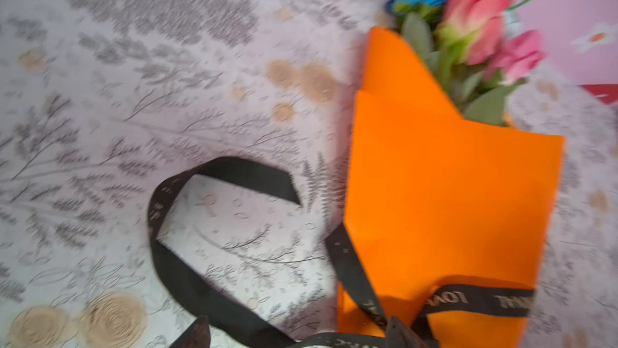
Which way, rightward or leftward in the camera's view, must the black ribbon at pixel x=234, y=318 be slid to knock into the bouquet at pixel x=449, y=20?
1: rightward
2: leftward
1

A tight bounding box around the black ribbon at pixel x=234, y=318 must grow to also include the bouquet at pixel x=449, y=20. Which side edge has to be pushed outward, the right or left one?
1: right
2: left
1

